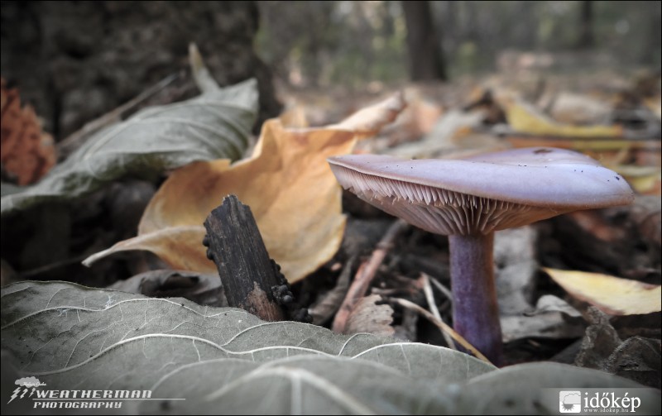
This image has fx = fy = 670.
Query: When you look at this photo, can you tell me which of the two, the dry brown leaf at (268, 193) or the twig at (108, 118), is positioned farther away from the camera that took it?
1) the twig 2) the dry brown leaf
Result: 1)
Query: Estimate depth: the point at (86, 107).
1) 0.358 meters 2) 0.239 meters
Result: 2)
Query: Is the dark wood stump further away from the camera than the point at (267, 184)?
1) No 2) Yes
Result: 1)
